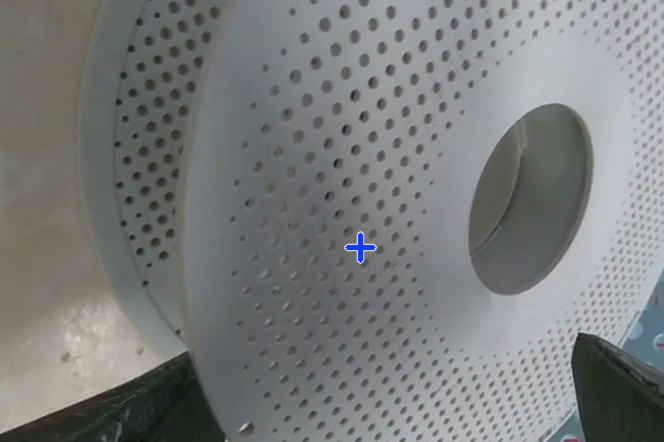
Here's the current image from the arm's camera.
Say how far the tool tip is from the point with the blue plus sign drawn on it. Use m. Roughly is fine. Approx. 0.04 m.
